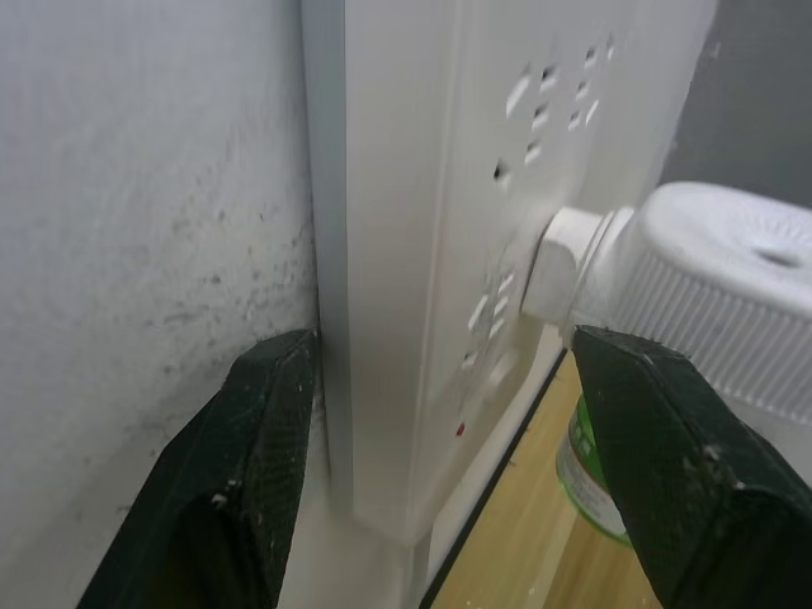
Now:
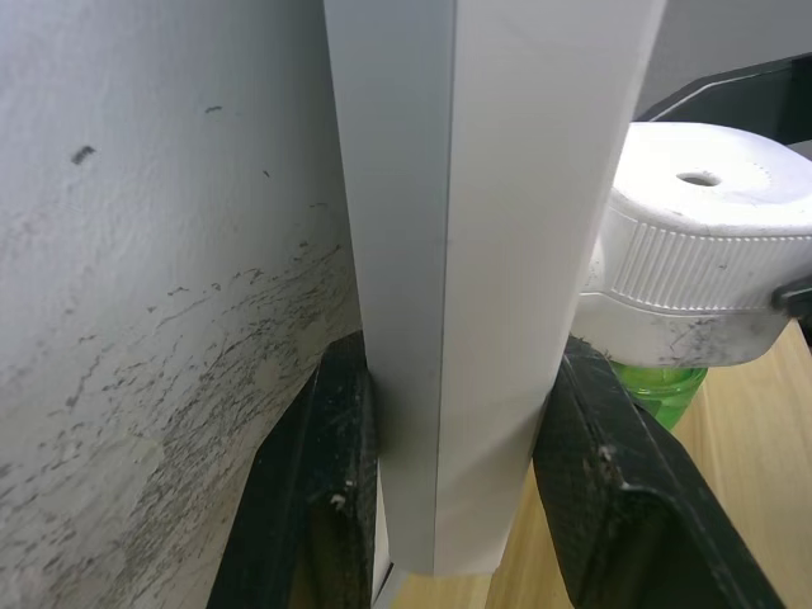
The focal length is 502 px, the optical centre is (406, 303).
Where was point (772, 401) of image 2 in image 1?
out of view
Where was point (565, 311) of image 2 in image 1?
moved
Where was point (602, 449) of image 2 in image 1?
on the gripper
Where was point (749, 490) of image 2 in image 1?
out of view
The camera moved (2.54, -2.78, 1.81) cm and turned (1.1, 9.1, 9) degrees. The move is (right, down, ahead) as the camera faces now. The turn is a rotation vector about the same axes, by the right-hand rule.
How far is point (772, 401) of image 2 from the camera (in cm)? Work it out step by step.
Same point in image 1: out of view, so can't triangulate
Estimated depth ~ 41.9 cm
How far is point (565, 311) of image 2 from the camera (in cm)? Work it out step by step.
Same point in image 1: it moved, so can't triangulate
Estimated depth ~ 6.4 cm
